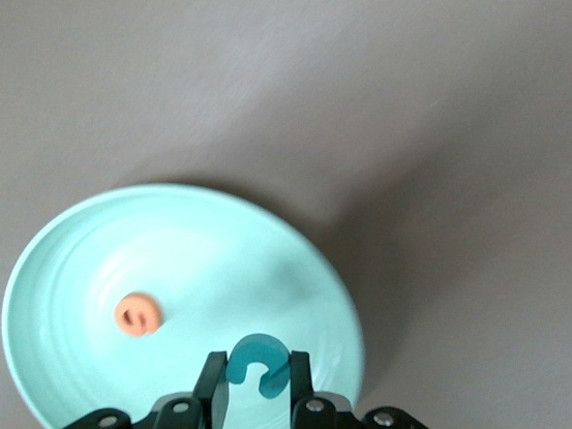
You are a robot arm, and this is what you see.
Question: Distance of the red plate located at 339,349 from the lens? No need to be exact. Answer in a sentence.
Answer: This photo doesn't show any red plate.

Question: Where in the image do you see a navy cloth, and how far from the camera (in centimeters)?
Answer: I don't see the navy cloth anywhere in the frame.

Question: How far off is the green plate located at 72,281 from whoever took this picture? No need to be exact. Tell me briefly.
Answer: Roughly 23 cm.

